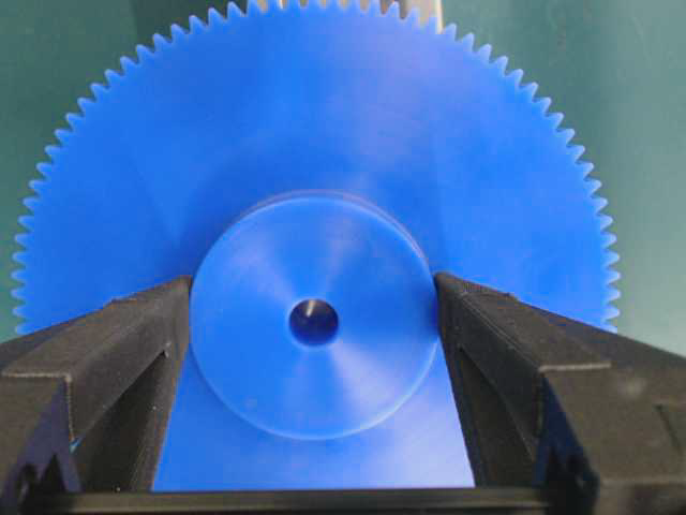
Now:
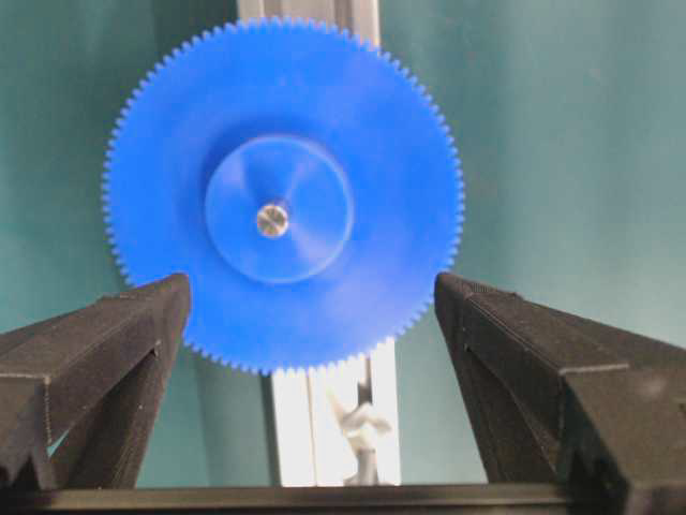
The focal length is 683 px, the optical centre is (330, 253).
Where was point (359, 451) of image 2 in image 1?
out of view
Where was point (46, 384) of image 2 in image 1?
on the gripper
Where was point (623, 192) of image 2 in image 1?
out of view
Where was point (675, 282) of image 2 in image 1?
out of view
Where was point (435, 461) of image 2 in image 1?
out of view
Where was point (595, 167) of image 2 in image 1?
out of view
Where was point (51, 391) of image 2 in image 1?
on the gripper
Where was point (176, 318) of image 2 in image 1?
on the gripper
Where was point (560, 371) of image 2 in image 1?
on the gripper
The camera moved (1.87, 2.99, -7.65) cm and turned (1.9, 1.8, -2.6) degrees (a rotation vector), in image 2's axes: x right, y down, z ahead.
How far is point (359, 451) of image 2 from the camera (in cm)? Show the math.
Match in image 1: out of view, so can't triangulate
Estimated depth: about 34.1 cm
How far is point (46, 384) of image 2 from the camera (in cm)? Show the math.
Match in image 1: it moves with the camera, so can't triangulate
Estimated depth: about 9.8 cm
